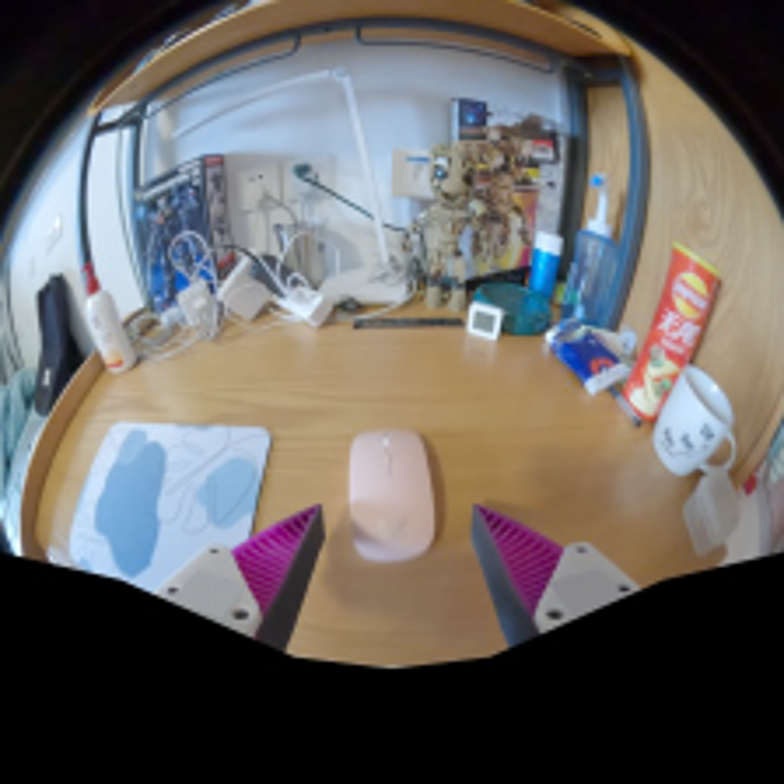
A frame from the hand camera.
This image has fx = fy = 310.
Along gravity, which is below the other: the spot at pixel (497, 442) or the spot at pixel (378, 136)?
The spot at pixel (497, 442)
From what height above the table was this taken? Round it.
Roughly 22cm
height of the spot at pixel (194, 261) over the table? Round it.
Roughly 10cm
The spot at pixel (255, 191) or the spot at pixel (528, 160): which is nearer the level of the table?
The spot at pixel (255, 191)
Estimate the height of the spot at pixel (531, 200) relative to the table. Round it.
Roughly 19cm
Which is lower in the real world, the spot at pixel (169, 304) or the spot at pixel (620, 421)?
The spot at pixel (620, 421)
